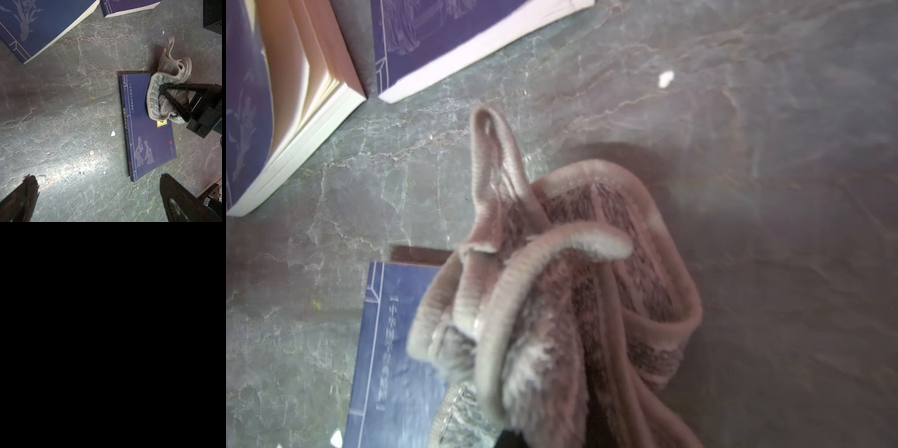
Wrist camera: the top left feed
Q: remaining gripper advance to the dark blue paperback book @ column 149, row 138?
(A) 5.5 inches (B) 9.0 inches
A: A
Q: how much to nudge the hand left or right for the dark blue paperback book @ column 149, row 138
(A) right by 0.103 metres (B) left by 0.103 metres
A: A
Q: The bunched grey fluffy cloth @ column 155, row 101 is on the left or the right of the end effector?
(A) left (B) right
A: B
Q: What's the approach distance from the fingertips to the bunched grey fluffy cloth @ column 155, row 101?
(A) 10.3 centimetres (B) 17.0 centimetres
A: B
